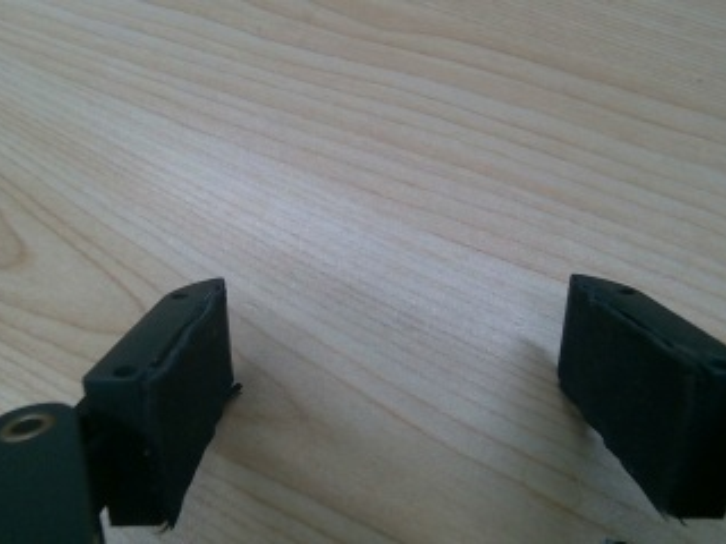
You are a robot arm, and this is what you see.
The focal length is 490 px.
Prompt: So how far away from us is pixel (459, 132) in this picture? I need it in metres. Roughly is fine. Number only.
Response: 0.14

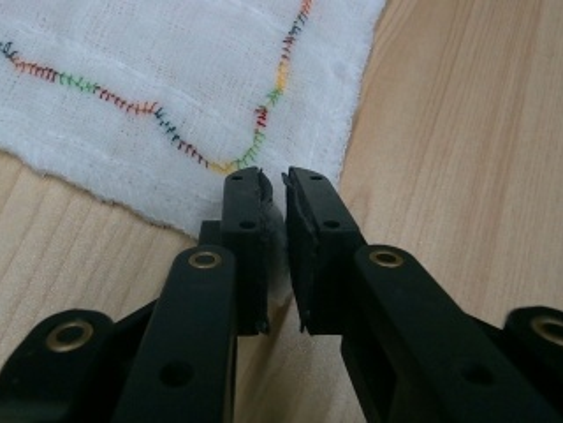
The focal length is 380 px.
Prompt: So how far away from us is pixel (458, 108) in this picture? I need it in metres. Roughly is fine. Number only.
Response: 0.14

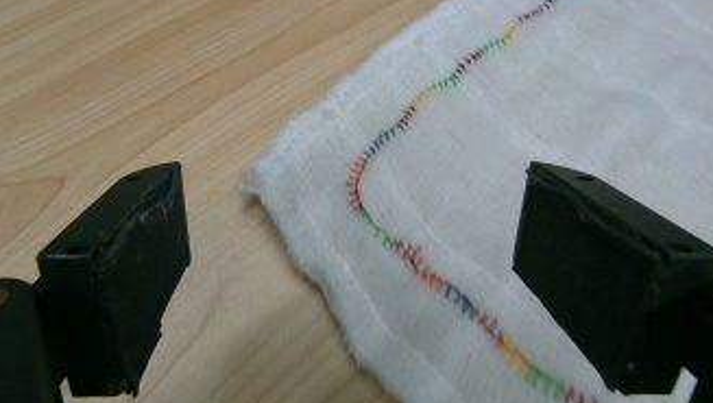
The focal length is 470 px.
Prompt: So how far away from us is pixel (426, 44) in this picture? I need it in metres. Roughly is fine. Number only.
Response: 0.18

